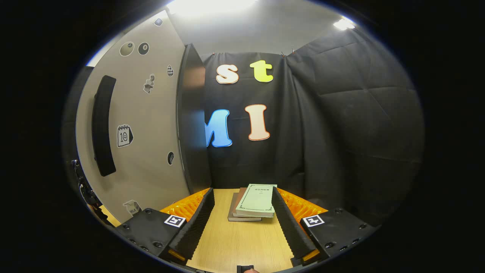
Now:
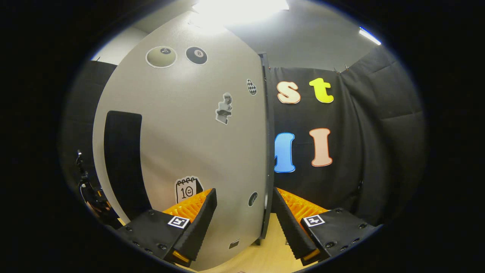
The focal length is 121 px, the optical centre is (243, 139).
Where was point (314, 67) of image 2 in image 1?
[259, 51]
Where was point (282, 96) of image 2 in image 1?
[220, 78]
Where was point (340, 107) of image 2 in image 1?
[280, 86]
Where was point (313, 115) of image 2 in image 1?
[250, 93]
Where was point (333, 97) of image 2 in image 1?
[272, 77]
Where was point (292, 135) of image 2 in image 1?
[227, 112]
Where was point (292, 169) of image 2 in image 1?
[229, 143]
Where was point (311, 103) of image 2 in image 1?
[248, 83]
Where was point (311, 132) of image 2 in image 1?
[247, 108]
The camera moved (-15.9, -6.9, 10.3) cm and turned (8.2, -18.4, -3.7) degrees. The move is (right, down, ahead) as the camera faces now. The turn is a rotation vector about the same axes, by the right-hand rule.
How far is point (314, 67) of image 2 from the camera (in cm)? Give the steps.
Same point in image 1: (259, 51)
Lens distortion: too large to triangulate
Depth by eye ≈ 82.6 cm
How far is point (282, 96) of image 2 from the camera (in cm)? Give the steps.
Same point in image 1: (220, 78)
Lens distortion: too large to triangulate
Depth by eye ≈ 85.7 cm
